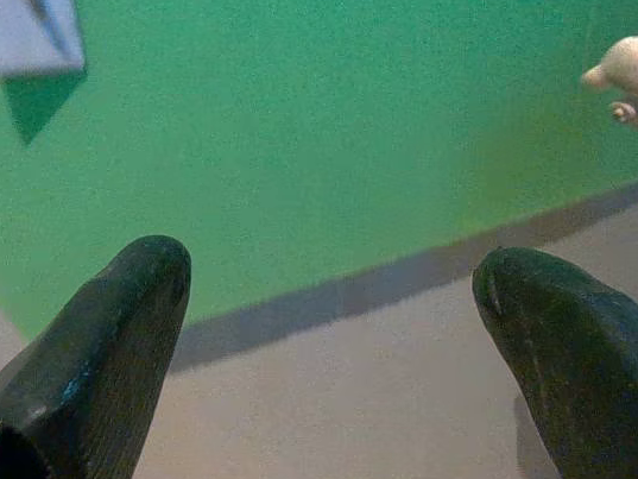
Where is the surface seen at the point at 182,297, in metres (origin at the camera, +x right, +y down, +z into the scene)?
(-0.028, 0.012, 0.097)

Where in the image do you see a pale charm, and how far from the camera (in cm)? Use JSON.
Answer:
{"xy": [637, 64], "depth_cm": 19.0}

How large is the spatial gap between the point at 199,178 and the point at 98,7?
3.94 inches

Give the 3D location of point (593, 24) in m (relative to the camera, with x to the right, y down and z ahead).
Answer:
(0.172, -0.135, 0.307)

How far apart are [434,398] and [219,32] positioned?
41.3 cm

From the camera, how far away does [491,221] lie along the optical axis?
37.6 cm

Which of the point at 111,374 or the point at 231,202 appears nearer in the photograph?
the point at 111,374

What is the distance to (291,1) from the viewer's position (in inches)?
9.71

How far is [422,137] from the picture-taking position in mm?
313

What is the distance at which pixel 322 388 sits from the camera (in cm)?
44.3

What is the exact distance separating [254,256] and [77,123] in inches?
5.26

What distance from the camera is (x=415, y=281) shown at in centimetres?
40.1

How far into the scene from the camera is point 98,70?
23.4 centimetres

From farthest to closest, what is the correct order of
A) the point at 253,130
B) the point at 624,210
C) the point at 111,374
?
1. the point at 624,210
2. the point at 253,130
3. the point at 111,374

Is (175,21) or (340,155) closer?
(175,21)

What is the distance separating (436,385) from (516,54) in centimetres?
32.5

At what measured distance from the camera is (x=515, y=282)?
0.288 feet

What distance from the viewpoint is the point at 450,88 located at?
11.84 inches
